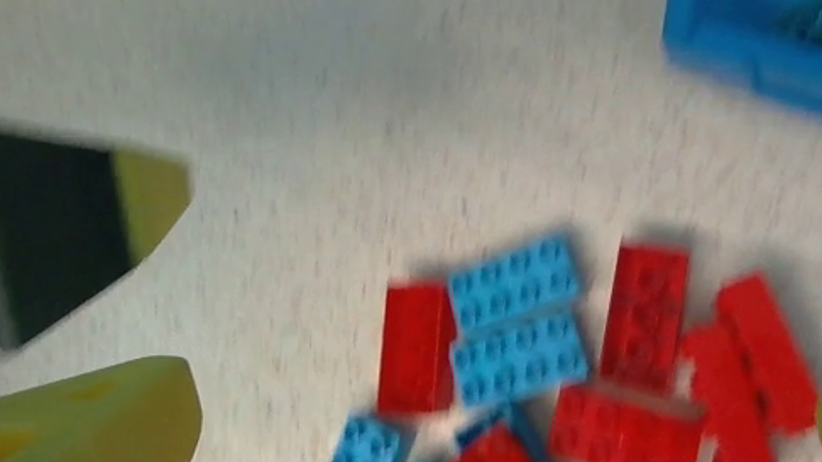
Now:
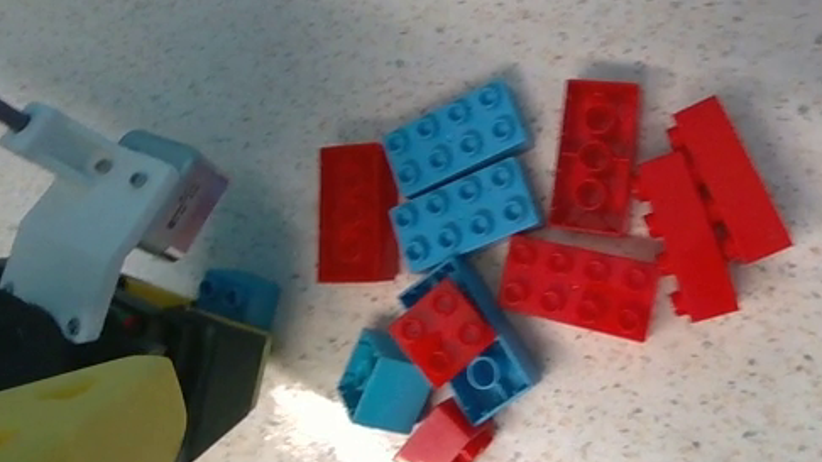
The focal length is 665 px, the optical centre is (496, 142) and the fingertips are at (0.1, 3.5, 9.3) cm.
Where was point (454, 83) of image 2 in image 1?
[514, 228]
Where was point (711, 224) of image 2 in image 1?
[753, 393]
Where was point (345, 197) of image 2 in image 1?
[408, 330]
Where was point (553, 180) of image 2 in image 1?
[604, 334]
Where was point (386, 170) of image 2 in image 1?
[448, 308]
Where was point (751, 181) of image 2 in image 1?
[791, 357]
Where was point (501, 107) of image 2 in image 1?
[559, 261]
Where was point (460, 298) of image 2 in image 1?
[511, 443]
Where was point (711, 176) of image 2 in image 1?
[754, 347]
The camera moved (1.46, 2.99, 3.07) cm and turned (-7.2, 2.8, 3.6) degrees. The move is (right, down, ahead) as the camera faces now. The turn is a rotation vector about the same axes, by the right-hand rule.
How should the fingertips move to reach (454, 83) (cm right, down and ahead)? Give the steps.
Same point in image 1: (514, 228)
Lens distortion: small
Corrected for the turn = (514, 228) rotated by (7.2, -2.8, -3.6) degrees = (484, 144)
Parallax in y = 144 - 83 = 61 px
Pixels from centre = 144 - 142 = 2 px
Depth = (focal length * move down - pixels from centre * move ahead) / parallax = (665 * 2.99 - 2 * 3.07) / 61 = (1988.35 - 6.14) / 61 = 1982.21 / 61 = 32.5 cm
Right of the camera = (x - centre x) * depth / focal length = (454 - 496) * 32.5 / 665 = -2.1 cm
Down from the camera = (y - centre y) * depth / focal length = (83 - 142) * 32.5 / 665 = -2.9 cm
Offset = (right, down, depth) - fingertips = (-2.1, -2.9, 32.5) - (0.1, 3.5, 9.3) = (-2.2, -6.4, 23.2) cm
Is that point where the fingertips would close? no
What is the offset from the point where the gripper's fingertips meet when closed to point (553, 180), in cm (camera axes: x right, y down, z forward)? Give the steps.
Same point in image 1: (604, 334)
Lens distortion: small
Corrected for the turn = (604, 334) rotated by (7.2, -2.8, -3.6) degrees = (577, 239)
Parallax in y = 239 - 180 = 59 px
Pixels from centre = 239 - 142 = 97 px
Depth = (focal length * move down - pixels from centre * move ahead) / parallax = (665 * 2.99 - 97 * 3.07) / 59 = (1988.35 - 297.79) / 59 = 1690.56 / 59 = 28.7 cm
Right of the camera = (x - centre x) * depth / focal length = (553 - 496) * 28.7 / 665 = 2.5 cm
Down from the camera = (y - centre y) * depth / focal length = (180 - 142) * 28.7 / 665 = 1.6 cm
Offset = (right, down, depth) - fingertips = (2.5, 1.6, 28.7) - (0.1, 3.5, 9.3) = (2.4, -1.9, 19.4) cm
Is that point where the fingertips would close? no
